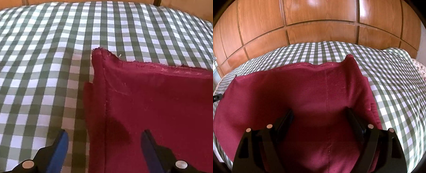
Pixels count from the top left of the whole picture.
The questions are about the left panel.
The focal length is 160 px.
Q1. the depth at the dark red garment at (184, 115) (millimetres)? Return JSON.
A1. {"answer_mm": 168}

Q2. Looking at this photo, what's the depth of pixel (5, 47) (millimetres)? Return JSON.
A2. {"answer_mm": 266}

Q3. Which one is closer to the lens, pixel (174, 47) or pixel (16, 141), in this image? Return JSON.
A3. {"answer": "pixel (16, 141)"}

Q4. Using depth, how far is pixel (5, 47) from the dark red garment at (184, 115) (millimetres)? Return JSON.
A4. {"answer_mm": 316}

